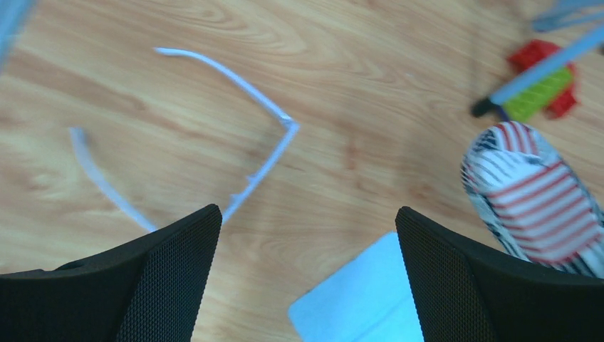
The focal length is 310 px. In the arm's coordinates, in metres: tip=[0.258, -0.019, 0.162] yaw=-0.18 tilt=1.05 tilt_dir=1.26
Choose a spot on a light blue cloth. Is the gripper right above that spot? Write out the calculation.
Light blue cloth: pixel (357, 309)
Spot straight below the gripper: (272, 217)
Offset right in the picture ≈ 0.089 m
Offset up in the picture ≈ -0.091 m
Picture right, in the arm's axes = (cos(yaw), sin(yaw)) = (cos(-0.18), sin(-0.18)) = (0.984, -0.179)
Picture up, in the arm's axes = (-sin(yaw), cos(yaw)) = (0.179, 0.984)
Move = offset right * picture right + offset up * picture up = 0.089 * (0.984, -0.179) + (-0.091) * (0.179, 0.984) = (0.071, -0.105) m
Target = tip + move = (0.258, -0.019) + (0.071, -0.105) = (0.329, -0.124) m
Distance to move = sqrt(0.071^2 + (-0.105)^2) = 0.127 m
Lined up (within 0.02 m)? 0.127 >= 0.02, so no
